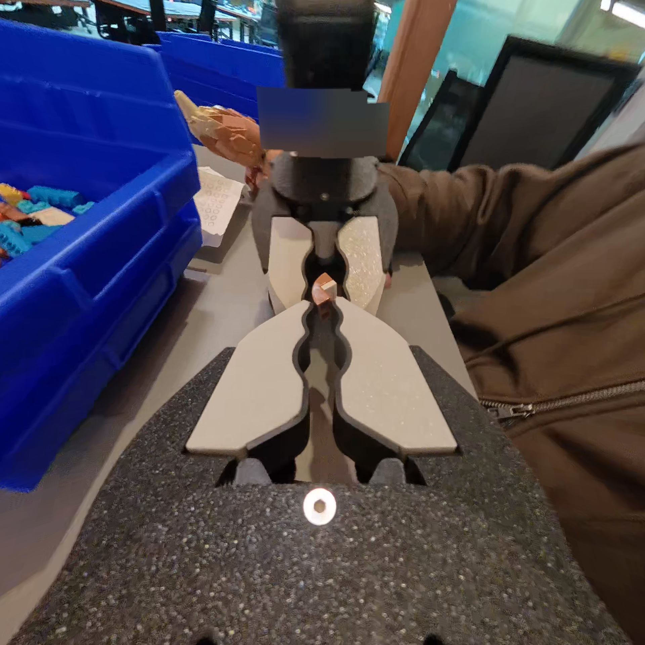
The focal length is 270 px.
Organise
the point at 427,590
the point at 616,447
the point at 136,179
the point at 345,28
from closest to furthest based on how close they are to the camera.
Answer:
the point at 427,590
the point at 345,28
the point at 136,179
the point at 616,447

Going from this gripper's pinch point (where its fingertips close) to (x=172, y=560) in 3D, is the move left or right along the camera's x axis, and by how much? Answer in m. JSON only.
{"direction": "left", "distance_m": 0.023}

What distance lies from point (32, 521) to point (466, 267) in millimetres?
486

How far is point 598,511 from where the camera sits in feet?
0.593

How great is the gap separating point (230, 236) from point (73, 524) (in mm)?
269

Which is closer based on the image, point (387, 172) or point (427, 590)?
point (427, 590)

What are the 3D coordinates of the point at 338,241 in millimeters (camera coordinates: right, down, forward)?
(10, -52, 173)

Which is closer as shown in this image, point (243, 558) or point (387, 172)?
point (243, 558)

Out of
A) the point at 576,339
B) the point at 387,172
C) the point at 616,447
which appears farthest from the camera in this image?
the point at 387,172

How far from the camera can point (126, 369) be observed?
0.186 metres

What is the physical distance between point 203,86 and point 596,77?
76.8cm

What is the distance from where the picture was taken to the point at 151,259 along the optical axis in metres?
0.182

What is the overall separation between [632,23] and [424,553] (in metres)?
5.474

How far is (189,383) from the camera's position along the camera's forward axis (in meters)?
0.081

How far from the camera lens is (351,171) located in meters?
0.184

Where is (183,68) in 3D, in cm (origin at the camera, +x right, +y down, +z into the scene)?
(-27.2, -49.7, 53.0)

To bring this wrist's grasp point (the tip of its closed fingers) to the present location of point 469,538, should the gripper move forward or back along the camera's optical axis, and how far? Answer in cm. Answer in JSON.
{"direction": "back", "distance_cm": 9.9}

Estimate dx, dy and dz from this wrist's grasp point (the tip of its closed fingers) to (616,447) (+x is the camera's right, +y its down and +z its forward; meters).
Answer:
(0.198, 0.094, 0.037)

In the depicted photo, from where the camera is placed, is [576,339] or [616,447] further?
[576,339]

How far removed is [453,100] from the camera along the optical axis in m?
1.246

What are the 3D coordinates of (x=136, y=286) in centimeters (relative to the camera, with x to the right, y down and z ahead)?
(-11.6, -2.2, 16.8)

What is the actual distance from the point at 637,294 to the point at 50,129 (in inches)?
17.68

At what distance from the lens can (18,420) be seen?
0.110 metres

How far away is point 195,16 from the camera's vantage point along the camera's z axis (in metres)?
3.098

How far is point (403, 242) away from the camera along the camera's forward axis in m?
0.357

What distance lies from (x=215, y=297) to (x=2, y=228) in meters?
0.131

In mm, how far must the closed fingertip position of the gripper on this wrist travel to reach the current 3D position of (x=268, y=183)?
103
